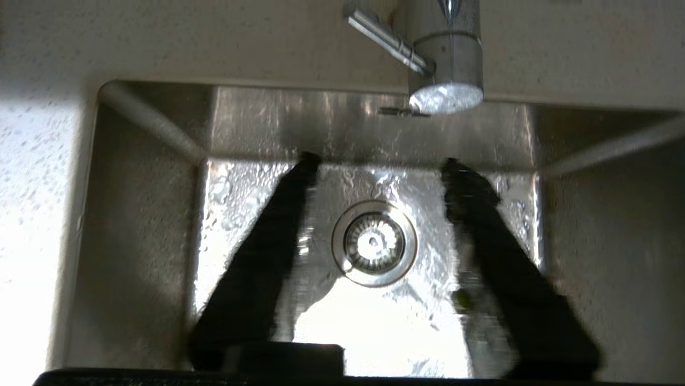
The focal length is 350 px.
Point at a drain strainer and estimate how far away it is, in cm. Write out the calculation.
Location: (374, 235)
Edges: (374, 201), (374, 286)
Size in pixels = 286 - 201 = 85 px
True size ≈ 11.2 cm
Depth = focal length · true size / size in pixels = 350 · 11.2 / 85 = 46.1 cm
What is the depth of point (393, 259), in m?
0.469
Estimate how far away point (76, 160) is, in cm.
25.9
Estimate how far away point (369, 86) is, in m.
0.281
